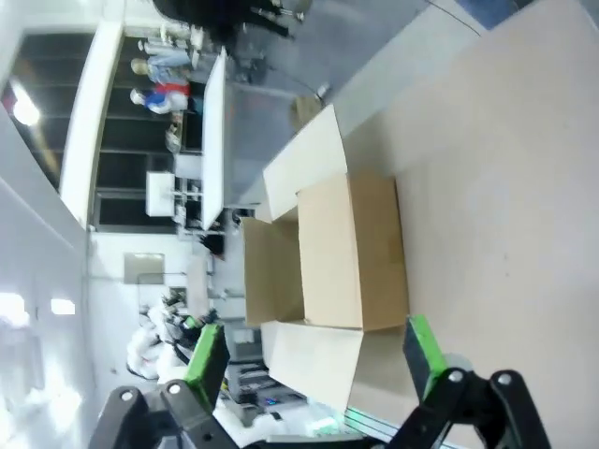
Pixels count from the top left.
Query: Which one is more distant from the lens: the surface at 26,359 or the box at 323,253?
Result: The surface at 26,359.
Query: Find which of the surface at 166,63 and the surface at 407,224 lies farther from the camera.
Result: The surface at 166,63.
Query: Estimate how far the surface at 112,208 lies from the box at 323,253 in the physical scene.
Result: About 18.3 ft.
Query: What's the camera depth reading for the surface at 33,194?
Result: About 8.2 ft.
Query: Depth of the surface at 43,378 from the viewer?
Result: About 7.8 ft.
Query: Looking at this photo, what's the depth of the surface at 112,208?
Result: About 16.8 ft.
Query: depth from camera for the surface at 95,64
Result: About 14.3 ft.
